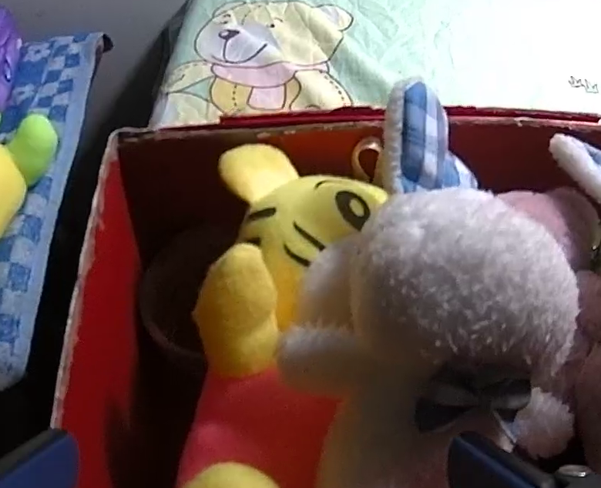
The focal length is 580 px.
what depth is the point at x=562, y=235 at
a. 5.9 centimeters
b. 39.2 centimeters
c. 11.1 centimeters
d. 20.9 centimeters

d

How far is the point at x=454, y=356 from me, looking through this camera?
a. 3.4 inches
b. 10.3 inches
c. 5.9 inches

c

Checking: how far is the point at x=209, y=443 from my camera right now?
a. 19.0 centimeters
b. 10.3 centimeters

a

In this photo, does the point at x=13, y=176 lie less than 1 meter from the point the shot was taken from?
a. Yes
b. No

a

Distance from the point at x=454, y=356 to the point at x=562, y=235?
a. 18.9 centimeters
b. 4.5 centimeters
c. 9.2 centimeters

c

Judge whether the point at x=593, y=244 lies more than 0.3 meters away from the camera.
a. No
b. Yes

a

